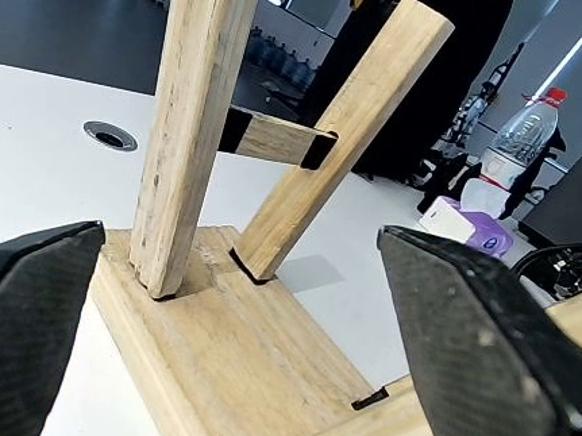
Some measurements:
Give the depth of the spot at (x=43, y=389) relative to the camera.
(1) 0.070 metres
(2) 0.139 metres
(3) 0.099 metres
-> 1
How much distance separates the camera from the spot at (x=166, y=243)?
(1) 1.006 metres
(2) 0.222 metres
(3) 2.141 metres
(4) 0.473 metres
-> 2
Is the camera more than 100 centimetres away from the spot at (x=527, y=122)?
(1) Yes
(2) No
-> 2
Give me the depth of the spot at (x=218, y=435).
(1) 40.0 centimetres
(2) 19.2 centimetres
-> 2
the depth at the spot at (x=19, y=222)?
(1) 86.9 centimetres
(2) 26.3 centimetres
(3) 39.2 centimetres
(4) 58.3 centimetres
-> 2
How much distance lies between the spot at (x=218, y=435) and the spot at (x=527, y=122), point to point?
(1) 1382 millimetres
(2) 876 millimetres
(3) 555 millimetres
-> 2
